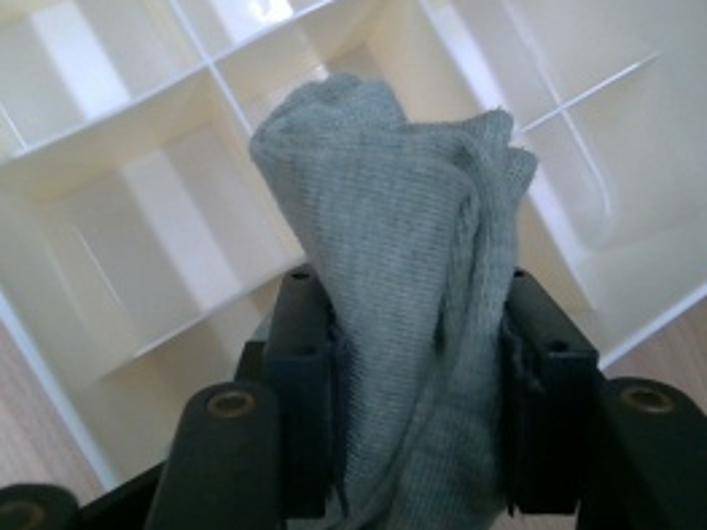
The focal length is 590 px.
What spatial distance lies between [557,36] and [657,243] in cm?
8.4

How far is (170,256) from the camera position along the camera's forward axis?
19.5 centimetres

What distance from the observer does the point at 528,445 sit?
0.07 metres

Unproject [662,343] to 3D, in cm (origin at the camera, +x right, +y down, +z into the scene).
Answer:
(12.4, 3.1, 23.4)

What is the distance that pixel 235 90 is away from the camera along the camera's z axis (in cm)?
18.5

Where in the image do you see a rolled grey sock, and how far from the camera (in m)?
(401,278), 0.083 m

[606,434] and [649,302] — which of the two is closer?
[606,434]

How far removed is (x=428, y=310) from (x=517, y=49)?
6.94 inches

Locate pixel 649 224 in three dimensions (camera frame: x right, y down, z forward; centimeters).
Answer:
(10.7, -1.5, 21.1)

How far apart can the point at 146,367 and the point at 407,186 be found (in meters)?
0.14

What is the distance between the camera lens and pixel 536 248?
186 millimetres

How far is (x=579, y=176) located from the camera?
0.747 feet

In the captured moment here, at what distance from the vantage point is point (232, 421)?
0.07 m

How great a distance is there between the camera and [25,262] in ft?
0.46

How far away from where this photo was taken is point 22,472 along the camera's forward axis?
0.18 m

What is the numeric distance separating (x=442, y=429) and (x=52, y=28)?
0.613 ft

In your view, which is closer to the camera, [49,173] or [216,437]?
[216,437]
